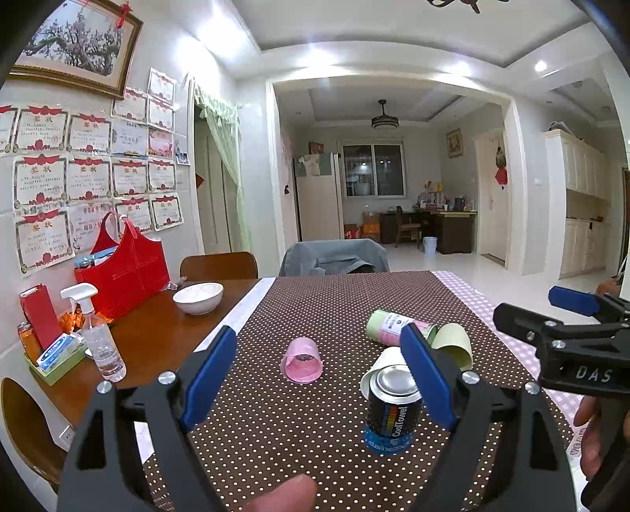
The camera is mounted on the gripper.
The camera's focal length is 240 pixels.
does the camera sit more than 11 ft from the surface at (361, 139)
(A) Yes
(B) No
A
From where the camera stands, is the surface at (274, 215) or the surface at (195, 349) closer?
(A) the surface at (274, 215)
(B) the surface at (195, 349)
B
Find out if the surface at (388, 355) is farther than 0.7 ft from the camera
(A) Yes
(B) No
A
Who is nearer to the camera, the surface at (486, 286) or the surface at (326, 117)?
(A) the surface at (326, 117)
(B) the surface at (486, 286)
B
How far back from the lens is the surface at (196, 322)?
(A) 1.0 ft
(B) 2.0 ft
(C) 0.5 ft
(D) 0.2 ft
B
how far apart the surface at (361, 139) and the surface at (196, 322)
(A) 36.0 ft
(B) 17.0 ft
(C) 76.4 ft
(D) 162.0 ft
B
